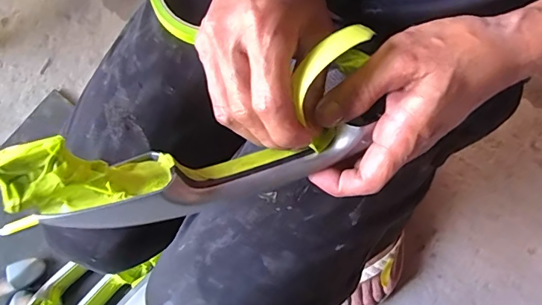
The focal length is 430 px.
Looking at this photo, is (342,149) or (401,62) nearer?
(401,62)

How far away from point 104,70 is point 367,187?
23.6cm

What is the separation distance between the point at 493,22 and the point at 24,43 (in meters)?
0.749

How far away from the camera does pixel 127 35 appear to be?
361mm

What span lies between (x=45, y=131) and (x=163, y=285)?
1.617ft

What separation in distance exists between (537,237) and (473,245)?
0.103m

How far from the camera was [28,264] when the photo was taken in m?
0.658

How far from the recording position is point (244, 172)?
0.864ft

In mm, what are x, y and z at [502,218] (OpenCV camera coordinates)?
(370, 106, 696)

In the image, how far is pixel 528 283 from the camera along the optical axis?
26.64 inches

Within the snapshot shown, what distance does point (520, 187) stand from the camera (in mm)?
704

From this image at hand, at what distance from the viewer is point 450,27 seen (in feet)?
0.797

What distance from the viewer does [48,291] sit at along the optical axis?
2.099 ft

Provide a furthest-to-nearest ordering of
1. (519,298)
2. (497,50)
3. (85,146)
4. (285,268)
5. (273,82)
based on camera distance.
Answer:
(519,298), (85,146), (285,268), (497,50), (273,82)

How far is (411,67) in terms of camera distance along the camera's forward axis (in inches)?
9.39

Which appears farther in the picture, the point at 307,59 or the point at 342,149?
the point at 342,149

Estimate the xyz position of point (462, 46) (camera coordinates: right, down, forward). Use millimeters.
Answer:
(106, -59, 238)

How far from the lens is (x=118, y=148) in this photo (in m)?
0.325

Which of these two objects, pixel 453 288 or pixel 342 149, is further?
pixel 453 288

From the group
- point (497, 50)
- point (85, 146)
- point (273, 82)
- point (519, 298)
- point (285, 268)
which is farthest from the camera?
point (519, 298)

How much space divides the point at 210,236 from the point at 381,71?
0.537ft

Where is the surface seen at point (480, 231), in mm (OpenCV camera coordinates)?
(333, 126, 691)

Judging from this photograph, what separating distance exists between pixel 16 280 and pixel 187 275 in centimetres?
49.1
